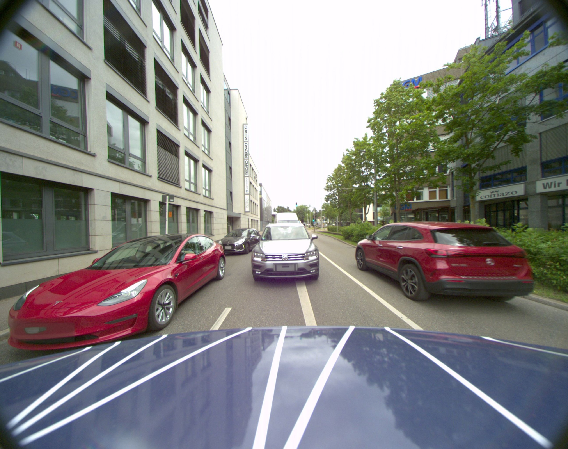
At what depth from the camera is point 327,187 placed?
135 ft

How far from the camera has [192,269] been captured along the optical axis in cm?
425

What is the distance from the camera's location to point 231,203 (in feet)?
91.4

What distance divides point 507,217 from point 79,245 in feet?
101

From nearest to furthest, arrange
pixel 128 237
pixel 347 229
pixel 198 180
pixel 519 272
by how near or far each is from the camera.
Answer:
pixel 519 272, pixel 128 237, pixel 198 180, pixel 347 229

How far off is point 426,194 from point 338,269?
26560 mm

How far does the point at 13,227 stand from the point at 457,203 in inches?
1091

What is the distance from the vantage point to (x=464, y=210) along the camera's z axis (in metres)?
19.4

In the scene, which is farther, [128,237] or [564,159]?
[564,159]

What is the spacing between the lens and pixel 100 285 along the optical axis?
123 inches

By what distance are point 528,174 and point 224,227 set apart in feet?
74.6

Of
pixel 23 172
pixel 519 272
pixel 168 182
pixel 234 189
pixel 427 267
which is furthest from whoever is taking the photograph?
pixel 234 189

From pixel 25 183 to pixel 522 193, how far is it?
75.2 feet

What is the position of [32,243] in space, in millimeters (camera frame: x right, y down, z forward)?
(-6311, 406, 4988)

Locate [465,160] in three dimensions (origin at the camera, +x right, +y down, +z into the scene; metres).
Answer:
(10.93, -4.00, 12.11)

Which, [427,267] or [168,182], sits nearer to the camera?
[427,267]

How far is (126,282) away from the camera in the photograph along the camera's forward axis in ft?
10.5

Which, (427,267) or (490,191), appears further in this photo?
(490,191)

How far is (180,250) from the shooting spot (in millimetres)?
4198

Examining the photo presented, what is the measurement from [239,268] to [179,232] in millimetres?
5877

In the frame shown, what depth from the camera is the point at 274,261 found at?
483cm

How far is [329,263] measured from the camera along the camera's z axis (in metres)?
8.65

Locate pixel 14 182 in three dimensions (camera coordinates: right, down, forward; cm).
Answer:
(-631, -102, 465)
